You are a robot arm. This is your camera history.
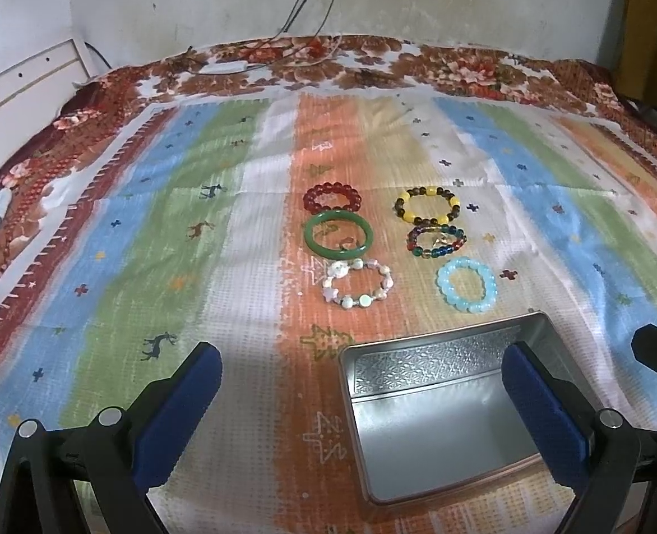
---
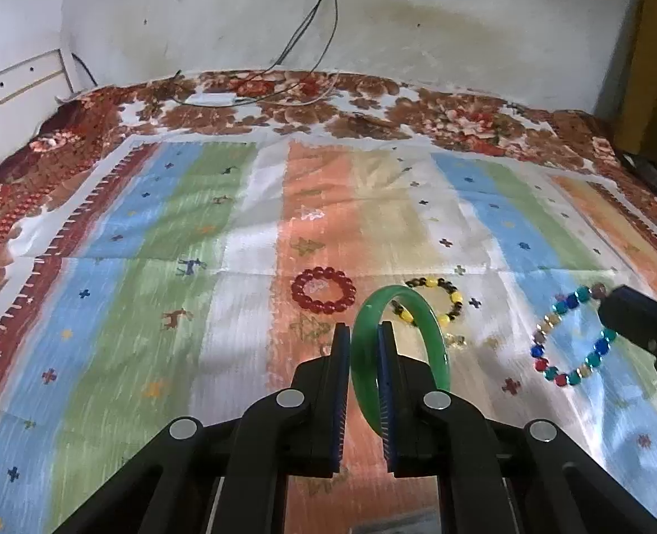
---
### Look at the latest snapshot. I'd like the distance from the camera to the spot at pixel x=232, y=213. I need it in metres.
Roughly 0.482 meters.

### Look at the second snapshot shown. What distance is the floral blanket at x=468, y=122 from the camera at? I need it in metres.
The depth is 0.875 meters.

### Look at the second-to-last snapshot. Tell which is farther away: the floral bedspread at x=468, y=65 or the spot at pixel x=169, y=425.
The floral bedspread at x=468, y=65 is more distant.

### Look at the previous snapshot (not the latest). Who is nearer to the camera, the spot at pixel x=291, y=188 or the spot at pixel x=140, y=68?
The spot at pixel x=291, y=188 is nearer the lens.

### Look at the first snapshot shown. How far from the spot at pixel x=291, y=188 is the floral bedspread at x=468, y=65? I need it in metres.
Somewhere around 0.821 meters.

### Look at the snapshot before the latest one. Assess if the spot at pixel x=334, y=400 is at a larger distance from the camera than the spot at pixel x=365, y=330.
No

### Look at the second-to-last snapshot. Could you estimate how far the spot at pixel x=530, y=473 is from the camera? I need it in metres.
Around 0.162 meters.

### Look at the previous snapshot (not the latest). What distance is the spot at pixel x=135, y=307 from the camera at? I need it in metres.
It's roughly 0.289 meters from the lens.

